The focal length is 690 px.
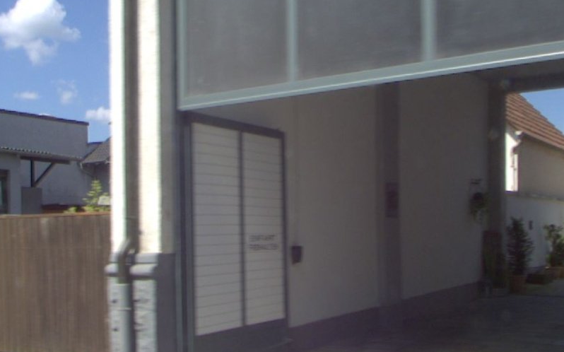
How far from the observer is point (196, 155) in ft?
20.8

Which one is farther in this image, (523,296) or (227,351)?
(523,296)

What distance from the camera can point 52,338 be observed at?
21.4 feet

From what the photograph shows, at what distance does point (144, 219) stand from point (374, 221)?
15.3 feet

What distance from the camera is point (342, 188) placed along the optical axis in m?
9.25

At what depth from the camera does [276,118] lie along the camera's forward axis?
7.98m

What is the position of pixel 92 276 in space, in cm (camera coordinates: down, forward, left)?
(89, 631, 176)

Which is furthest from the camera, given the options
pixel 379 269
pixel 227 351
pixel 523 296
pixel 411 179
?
pixel 523 296

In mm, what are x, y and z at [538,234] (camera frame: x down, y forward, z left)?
(1404, 17547, -6308)

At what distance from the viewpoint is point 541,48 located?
15.5 feet

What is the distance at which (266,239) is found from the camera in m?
7.28

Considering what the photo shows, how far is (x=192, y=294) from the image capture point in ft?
20.1

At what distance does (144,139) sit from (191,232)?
0.90m

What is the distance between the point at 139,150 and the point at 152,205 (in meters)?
0.48

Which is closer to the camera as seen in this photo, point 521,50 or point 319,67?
point 521,50

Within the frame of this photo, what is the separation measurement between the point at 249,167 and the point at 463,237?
22.8 ft

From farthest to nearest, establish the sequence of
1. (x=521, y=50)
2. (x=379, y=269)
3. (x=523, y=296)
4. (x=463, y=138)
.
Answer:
(x=523, y=296) > (x=463, y=138) > (x=379, y=269) > (x=521, y=50)

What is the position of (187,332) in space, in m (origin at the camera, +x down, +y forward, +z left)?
(1.35, 6.10, 0.85)

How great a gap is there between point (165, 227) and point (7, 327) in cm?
226

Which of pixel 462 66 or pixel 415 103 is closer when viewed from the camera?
pixel 462 66

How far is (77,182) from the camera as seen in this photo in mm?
37455

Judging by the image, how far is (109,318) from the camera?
20.3ft

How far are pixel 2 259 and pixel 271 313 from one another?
285cm
